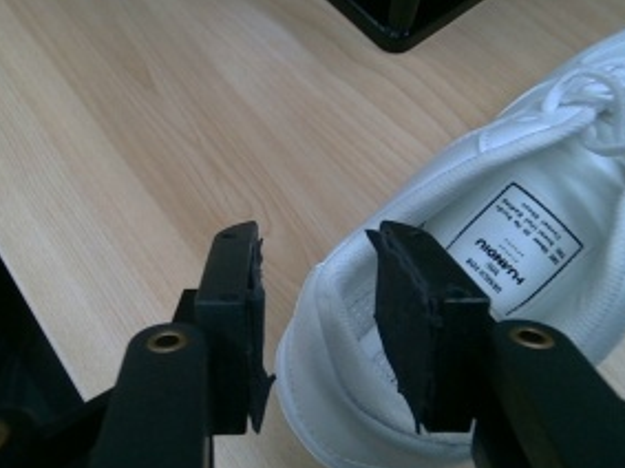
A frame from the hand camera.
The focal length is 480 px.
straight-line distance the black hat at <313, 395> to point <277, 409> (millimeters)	black hat not visible
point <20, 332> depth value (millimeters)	301
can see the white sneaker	yes
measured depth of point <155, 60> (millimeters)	290
